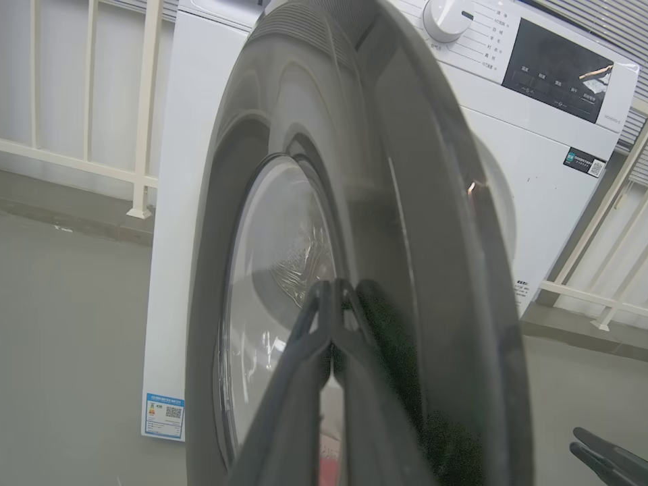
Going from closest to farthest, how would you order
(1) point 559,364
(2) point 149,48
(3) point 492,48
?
(3) point 492,48 < (2) point 149,48 < (1) point 559,364

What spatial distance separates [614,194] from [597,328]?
0.663 meters

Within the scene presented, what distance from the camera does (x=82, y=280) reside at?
0.975 meters

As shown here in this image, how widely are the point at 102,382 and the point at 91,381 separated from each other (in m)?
0.022

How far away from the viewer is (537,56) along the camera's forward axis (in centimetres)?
41.3

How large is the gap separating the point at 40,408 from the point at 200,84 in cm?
71.1

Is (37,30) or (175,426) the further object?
(37,30)

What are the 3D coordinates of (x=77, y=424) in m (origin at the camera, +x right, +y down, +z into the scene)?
(-0.477, 0.352, 0.634)

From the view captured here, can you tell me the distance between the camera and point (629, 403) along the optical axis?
117.0 centimetres

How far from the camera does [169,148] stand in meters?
0.410

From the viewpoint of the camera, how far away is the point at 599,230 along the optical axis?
4.542 feet

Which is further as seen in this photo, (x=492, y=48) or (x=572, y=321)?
(x=572, y=321)

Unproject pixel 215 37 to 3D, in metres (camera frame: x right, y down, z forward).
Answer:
(-0.117, -0.221, 0.347)

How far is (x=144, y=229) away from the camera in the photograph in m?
1.145

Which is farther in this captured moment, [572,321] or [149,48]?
[572,321]

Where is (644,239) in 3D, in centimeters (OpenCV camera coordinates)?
(143.3, -1.5, 139.9)

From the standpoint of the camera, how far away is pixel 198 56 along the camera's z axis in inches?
14.02

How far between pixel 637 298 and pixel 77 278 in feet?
7.589

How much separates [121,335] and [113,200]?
64.7cm

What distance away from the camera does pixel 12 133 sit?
3.509 feet

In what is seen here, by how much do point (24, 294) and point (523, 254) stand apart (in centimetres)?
117.0

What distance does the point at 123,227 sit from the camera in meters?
1.137

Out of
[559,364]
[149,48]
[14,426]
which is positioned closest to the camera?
[14,426]
